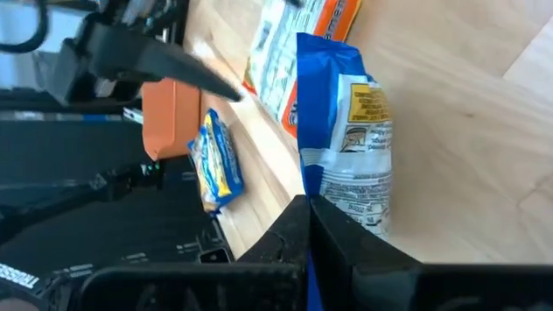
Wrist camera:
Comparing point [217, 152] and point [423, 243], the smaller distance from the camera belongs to point [423, 243].
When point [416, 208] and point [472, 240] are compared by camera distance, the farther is point [416, 208].
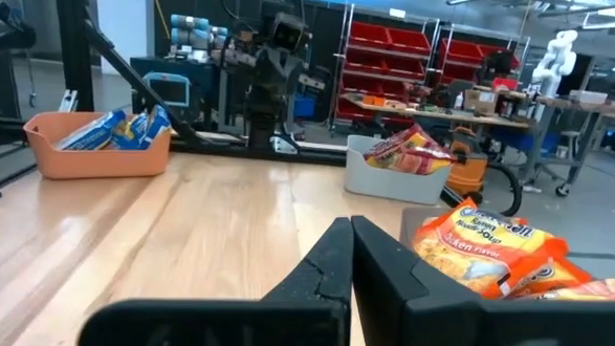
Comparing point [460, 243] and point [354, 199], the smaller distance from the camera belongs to point [460, 243].
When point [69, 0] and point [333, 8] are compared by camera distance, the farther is point [333, 8].
